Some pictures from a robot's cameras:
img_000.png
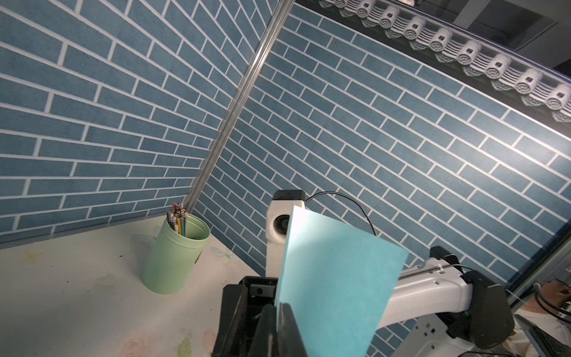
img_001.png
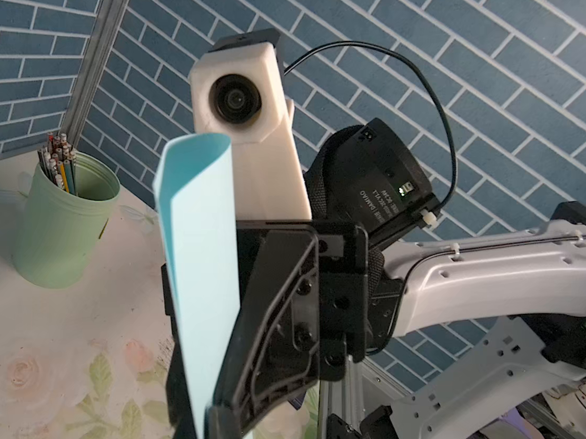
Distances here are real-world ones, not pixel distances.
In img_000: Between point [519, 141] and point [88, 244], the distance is 1124 mm.
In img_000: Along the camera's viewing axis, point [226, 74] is 675 mm out.
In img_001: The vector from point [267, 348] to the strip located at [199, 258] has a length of 79 mm.
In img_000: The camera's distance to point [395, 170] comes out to 649 mm.
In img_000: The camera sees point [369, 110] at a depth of 666 mm.
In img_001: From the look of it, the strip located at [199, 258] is 76 mm from the camera.
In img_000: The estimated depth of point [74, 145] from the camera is 404 mm.
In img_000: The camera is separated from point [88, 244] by 457 mm.
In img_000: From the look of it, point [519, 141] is 574 mm from the camera.
